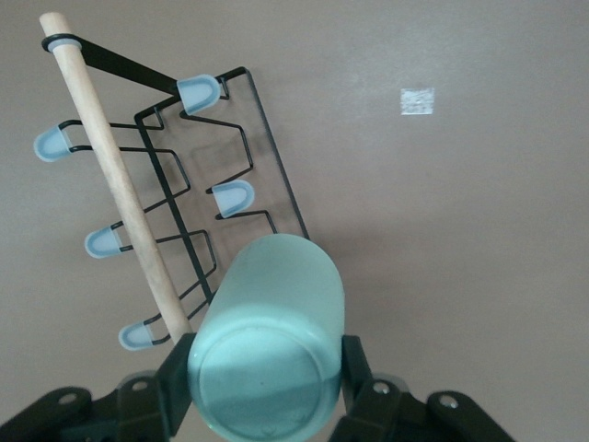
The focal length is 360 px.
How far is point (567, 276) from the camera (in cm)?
34.3
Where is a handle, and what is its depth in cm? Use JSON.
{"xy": [68, 55], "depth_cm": 19.4}
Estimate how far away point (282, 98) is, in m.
0.354
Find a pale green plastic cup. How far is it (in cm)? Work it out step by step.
Location: (264, 359)
Opposite edges: (198, 333), (341, 343)
Size in pixels = sqrt((341 - 198)**2 + (343 - 333)**2) = 143 px
Physical size ~ 5.5 cm
Depth = focal length * physical size / size in pixels = 360 * 5.5 / 143 = 13.8 cm
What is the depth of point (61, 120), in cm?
39.6
